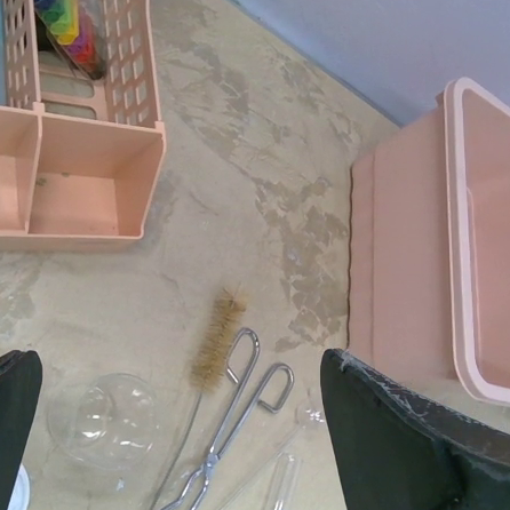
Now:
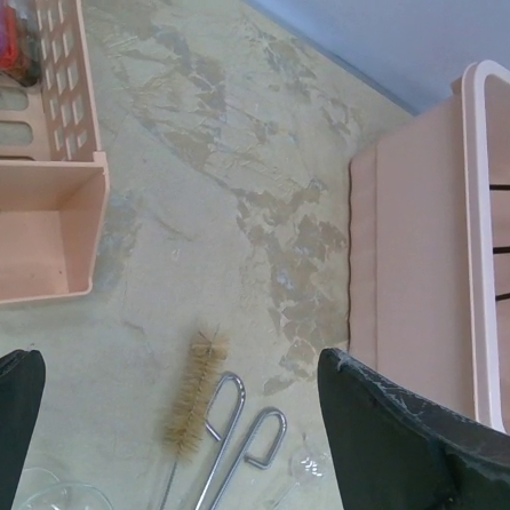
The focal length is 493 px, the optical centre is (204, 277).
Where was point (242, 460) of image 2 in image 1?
[256, 403]
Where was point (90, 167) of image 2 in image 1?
[153, 132]
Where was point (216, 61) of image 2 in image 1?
[241, 73]
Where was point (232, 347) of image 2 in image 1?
[250, 306]
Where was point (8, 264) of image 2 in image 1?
[74, 217]
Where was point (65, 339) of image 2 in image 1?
[115, 282]
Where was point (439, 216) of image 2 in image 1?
[425, 202]
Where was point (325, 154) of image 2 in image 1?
[330, 157]
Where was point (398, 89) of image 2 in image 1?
[394, 110]
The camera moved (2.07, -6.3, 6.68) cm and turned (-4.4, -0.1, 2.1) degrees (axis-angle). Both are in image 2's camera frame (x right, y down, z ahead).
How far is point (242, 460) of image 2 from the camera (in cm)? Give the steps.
Same point in image 1: (256, 403)
Lens distortion: small
With the camera's turn undone = (256, 403) rotated by (4.4, 0.1, -2.1) degrees = (260, 361)
Disparity in y = 361 - 460 = -99 px
Pixels from centre = 361 - 277 = 84 px
Depth = (focal length * move down - pixels from centre * move ahead) / disparity = (493 * (-6.3) - 84 * 6.68) / (-99) = (-3105.9 - 561.12) / (-99) = -3667.02 / (-99) = 37.0 cm
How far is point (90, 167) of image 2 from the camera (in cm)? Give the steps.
Same point in image 1: (153, 132)
Lens distortion: small
With the camera's turn undone = (153, 132) rotated by (4.4, 0.1, -2.1) degrees = (146, 92)
Disparity in y = 92 - 167 = -75 px
Pixels from centre = 92 - 277 = -185 px
Depth = (focal length * move down - pixels from centre * move ahead) / disparity = (493 * (-6.3) - (-185) * 6.68) / (-75) = (-3105.9 - (-1235.8)) / (-75) = -1870.1 / (-75) = 24.9 cm
